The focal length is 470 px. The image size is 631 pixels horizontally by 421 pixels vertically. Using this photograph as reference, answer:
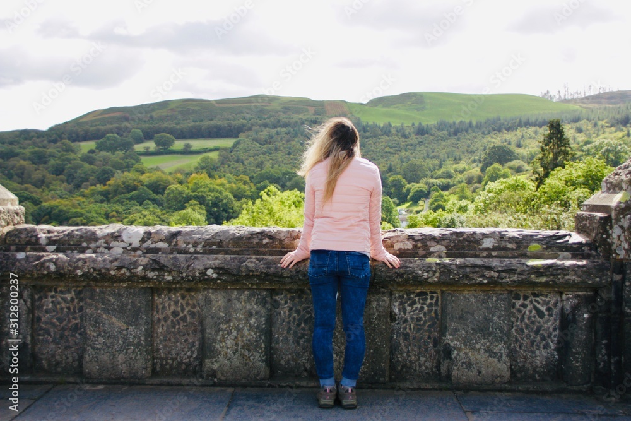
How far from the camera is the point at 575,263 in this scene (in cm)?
287

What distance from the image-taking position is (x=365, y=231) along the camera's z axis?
2.79m

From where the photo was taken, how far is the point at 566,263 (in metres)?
2.88

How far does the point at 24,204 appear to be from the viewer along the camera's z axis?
3731 centimetres

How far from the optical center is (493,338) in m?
2.97

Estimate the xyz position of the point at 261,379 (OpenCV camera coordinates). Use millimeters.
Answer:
(-349, 1094, 3053)

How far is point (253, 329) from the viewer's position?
3.03 m

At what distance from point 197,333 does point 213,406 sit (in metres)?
0.49

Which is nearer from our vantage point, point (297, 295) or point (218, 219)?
point (297, 295)

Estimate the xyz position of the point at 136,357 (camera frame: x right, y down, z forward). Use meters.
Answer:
(-1.16, 0.95, 3.05)

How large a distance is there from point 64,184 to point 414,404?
6482cm

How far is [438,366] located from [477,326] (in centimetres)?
36

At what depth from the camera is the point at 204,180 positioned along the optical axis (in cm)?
6600

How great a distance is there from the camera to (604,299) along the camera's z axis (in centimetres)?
291

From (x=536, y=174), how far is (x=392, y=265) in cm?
6164

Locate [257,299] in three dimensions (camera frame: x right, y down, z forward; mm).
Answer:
(-371, 571, 3029)

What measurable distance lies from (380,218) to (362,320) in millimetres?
619

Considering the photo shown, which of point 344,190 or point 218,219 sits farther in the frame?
point 218,219

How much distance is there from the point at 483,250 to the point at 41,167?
68001 mm

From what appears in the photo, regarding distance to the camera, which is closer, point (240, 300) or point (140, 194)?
point (240, 300)

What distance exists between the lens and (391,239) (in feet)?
10.1
